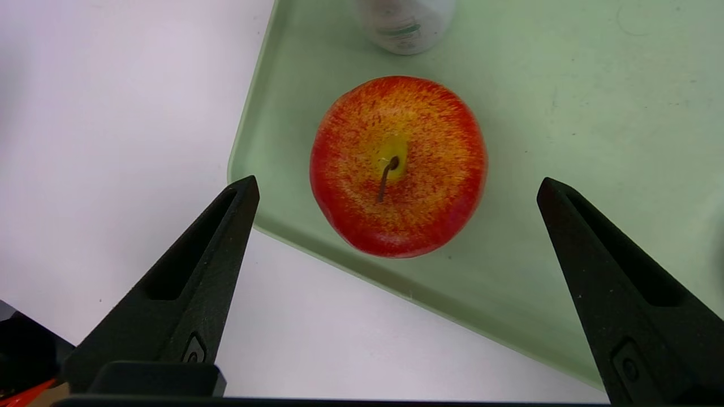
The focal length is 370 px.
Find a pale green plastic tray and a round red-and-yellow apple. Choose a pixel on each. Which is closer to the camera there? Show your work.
Pale green plastic tray: at (586, 79), depth ≈ 18.1 cm
Round red-and-yellow apple: at (398, 165), depth ≈ 14.6 cm
Comparison: 14.6 < 18.1
Closer: round red-and-yellow apple
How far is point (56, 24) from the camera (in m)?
0.267
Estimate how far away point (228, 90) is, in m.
0.234
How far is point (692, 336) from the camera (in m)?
0.070
